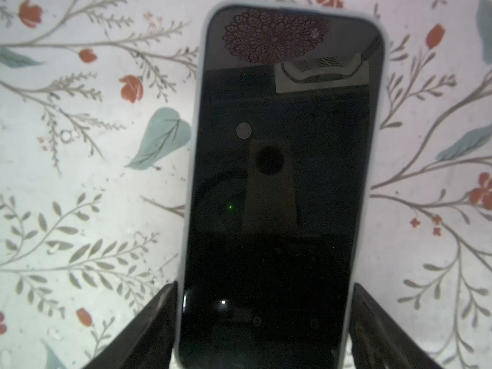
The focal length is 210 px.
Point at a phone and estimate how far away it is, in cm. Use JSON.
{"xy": [290, 63], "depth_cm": 8.9}
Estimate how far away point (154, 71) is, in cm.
9.5
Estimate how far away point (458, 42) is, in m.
0.091
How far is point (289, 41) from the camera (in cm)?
8.8
